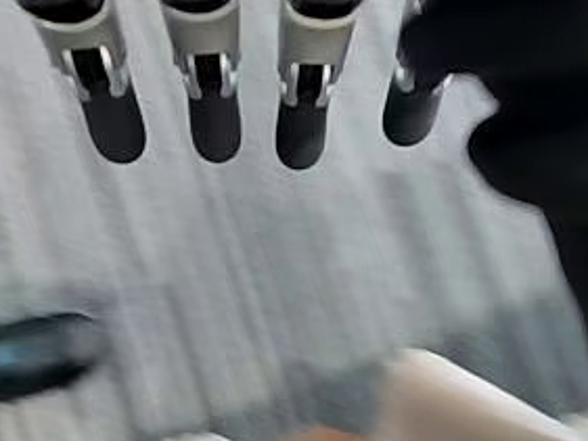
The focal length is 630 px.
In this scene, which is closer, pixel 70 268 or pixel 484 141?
pixel 484 141

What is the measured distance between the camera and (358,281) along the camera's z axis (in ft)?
2.352

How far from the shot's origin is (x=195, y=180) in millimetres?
674

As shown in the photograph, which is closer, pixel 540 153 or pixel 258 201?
pixel 540 153

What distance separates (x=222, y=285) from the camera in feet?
2.162

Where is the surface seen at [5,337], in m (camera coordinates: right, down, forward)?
(-0.259, 0.105, 0.543)

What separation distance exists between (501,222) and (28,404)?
0.578 m

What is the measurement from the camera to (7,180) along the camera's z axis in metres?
0.606

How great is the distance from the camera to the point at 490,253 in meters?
0.785

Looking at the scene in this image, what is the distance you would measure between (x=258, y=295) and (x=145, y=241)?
0.436ft

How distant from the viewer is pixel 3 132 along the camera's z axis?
614mm

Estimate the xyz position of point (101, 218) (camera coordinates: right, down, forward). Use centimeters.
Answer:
(-19.6, -0.2, 63.0)

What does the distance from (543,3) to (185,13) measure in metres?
0.095

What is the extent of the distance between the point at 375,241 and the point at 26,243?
0.380 meters

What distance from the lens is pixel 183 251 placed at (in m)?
0.652

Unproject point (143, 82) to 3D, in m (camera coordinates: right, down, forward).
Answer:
(-0.163, -0.148, 0.677)

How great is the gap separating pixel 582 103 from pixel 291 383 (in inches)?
24.80

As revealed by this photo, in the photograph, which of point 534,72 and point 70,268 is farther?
point 70,268

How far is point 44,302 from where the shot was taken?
1.944 feet

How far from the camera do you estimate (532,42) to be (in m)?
0.059

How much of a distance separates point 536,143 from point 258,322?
61.5 cm
